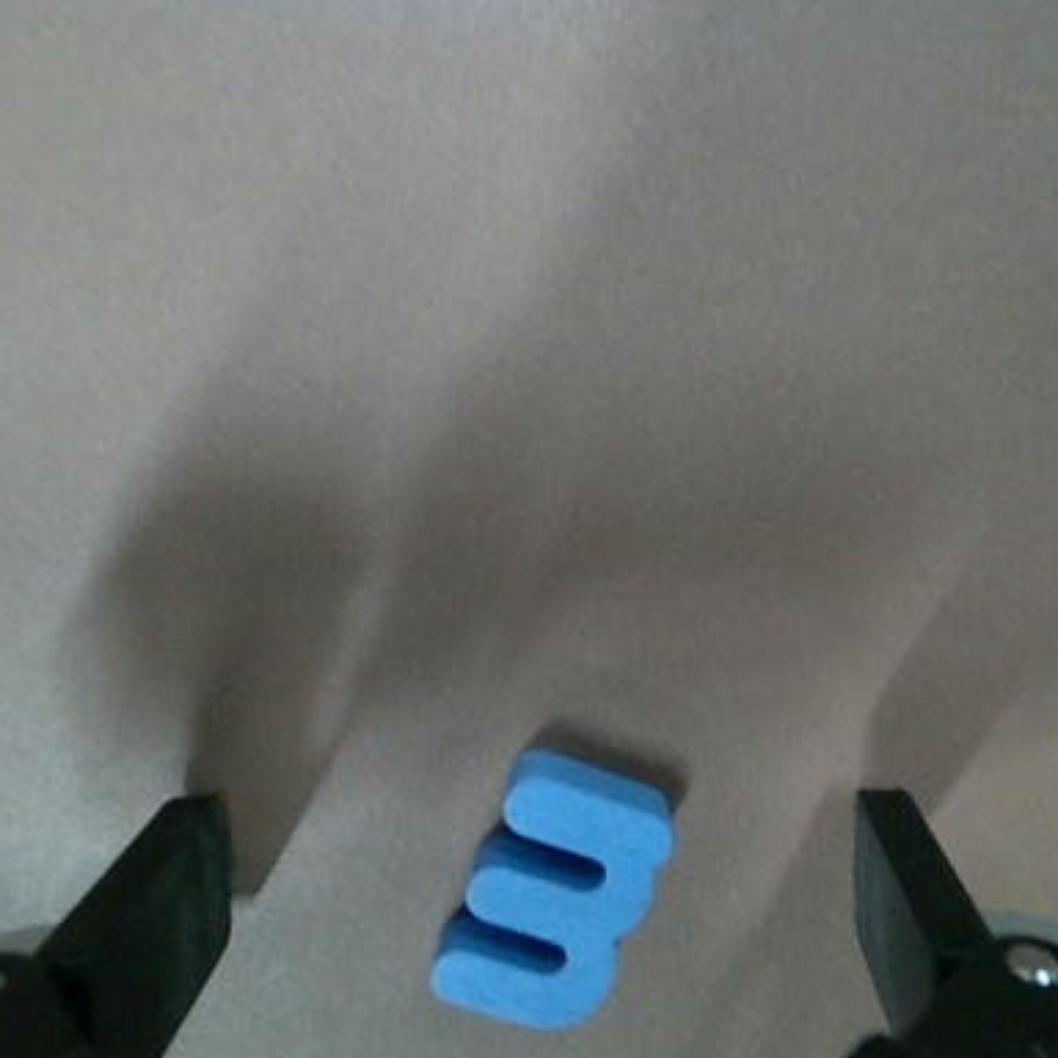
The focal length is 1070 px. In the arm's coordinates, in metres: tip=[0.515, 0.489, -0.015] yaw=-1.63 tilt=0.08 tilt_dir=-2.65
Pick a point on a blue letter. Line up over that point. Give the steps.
Blue letter: at (557, 891)
Going straight down, the gripper lands at: (541, 808)
Error right in the image ~ 0.002 m
Error up in the image ~ -0.001 m
Image right, in the arm's axes = (cos(yaw), sin(yaw)) = (cos(-1.63), sin(-1.63)) = (-0.059, -0.998)
Image up, in the arm's axes = (-sin(yaw), cos(yaw)) = (0.998, -0.059)
Move = error right * image right + error up * image up = 0.002 * (-0.059, -0.998) + (-0.001) * (0.998, -0.059) = (-0.001, -0.002) m
Goal = tip + move = (0.515, 0.489) + (-0.001, -0.002) = (0.514, 0.487) m
Distance to move = sqrt((-0.001)**2 + (-0.002)**2) = 0.002 m
Lined up to begin with (within 0.02 m)? 0.002 < 0.02, so yes
